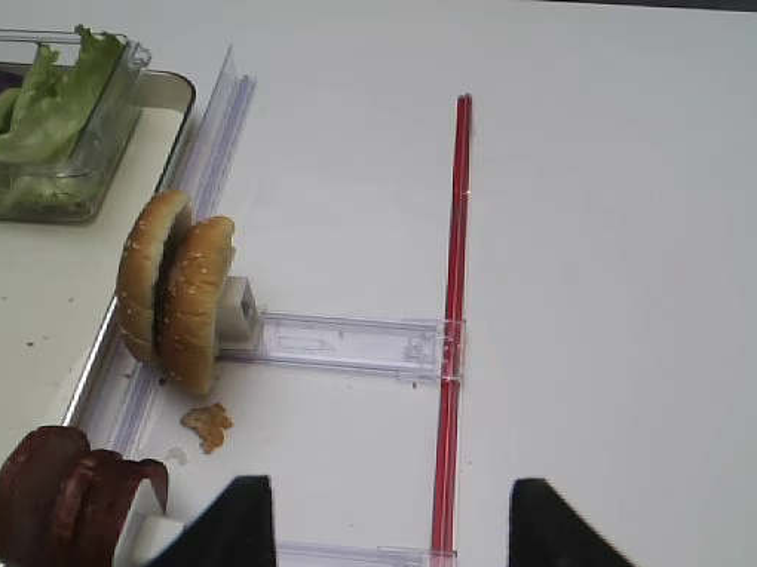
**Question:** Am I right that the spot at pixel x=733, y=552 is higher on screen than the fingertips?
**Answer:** No.

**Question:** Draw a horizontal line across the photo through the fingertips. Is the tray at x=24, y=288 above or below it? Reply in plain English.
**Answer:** The tray at x=24, y=288 appears above the fingertips in the photo.

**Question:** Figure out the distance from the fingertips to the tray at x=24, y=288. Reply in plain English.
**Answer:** That's about 37.3 centimeters.

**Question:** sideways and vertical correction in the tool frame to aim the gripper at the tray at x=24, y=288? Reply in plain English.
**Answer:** Move the gripper 21.2 centimeters to the left and 6.4 centimeters down.

